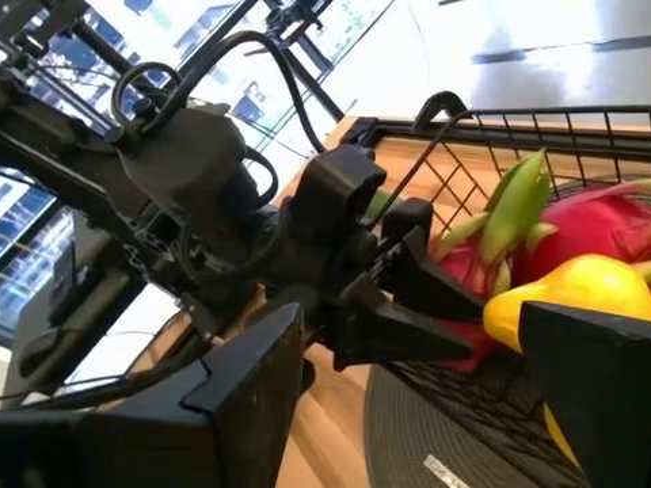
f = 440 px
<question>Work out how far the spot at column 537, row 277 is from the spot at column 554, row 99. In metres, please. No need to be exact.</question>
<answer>1.90 metres</answer>
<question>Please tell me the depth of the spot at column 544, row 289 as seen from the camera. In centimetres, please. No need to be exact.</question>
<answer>22 centimetres</answer>
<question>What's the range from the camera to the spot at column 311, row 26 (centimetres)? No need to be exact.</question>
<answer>231 centimetres</answer>
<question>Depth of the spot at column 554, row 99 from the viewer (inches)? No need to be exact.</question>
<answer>72 inches</answer>
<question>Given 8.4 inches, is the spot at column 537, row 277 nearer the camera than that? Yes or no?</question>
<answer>no</answer>
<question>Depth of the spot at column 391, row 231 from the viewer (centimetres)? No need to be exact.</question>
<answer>30 centimetres</answer>
